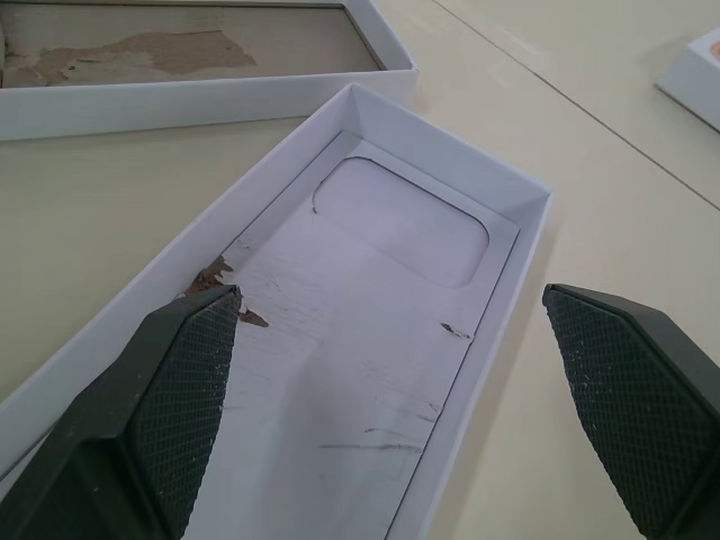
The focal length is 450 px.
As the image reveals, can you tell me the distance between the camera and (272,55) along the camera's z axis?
0.766 feet

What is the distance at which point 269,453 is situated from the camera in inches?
5.30

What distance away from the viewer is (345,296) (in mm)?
171

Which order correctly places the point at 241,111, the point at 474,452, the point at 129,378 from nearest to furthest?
the point at 129,378 → the point at 474,452 → the point at 241,111

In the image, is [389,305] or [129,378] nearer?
[129,378]

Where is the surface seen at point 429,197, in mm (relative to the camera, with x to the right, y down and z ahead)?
(35, -34, 208)

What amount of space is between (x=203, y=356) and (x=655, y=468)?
0.07 m

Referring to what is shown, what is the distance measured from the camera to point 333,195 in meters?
0.20

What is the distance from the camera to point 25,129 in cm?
16.7

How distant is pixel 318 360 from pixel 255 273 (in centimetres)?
4.1

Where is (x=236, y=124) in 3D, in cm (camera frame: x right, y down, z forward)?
(-5.5, -6.8, 20.6)

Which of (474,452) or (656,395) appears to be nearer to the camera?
(656,395)

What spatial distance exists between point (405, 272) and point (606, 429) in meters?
0.11

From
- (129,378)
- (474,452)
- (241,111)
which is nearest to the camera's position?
(129,378)

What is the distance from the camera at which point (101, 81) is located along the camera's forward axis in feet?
0.64

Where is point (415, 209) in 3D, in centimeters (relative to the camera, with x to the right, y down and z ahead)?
(2.8, -2.7, 20.3)

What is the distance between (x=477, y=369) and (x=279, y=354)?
69 millimetres

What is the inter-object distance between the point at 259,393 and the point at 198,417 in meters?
0.07

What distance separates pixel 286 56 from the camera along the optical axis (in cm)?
23.5

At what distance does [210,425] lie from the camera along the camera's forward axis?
3.17 inches

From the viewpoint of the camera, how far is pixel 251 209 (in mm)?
168

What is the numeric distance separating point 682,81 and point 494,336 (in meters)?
0.27
